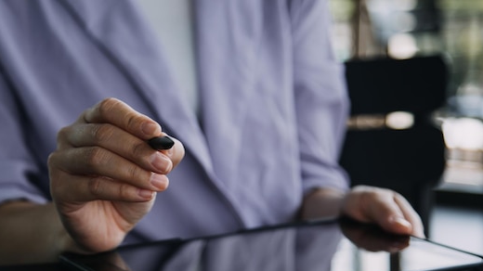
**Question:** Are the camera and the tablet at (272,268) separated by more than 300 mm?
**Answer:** yes

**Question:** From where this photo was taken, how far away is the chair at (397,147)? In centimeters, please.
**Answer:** roughly 137.2 cm

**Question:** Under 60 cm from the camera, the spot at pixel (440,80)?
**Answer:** no

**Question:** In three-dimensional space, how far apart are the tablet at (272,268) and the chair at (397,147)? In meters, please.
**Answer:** roughly 0.678 m

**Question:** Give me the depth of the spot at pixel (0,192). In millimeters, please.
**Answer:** roughly 891 mm

